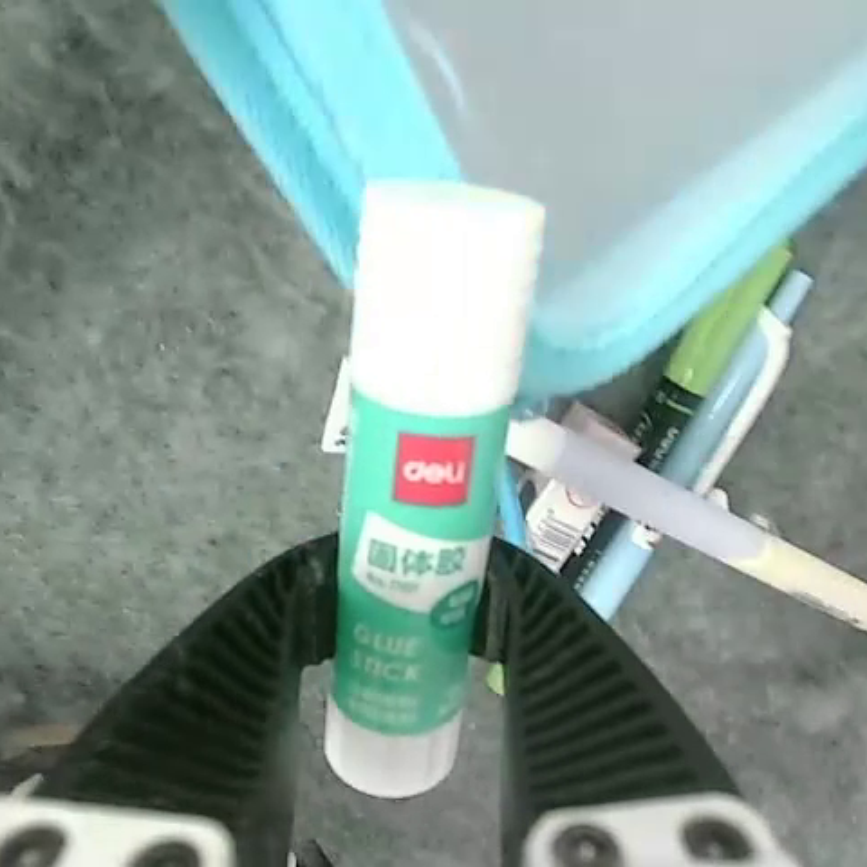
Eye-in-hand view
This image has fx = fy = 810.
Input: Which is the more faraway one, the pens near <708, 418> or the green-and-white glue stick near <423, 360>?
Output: pens
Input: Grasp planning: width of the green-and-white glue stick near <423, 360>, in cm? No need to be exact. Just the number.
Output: 2
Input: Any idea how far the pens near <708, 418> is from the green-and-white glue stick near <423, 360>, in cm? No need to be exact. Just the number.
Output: 12
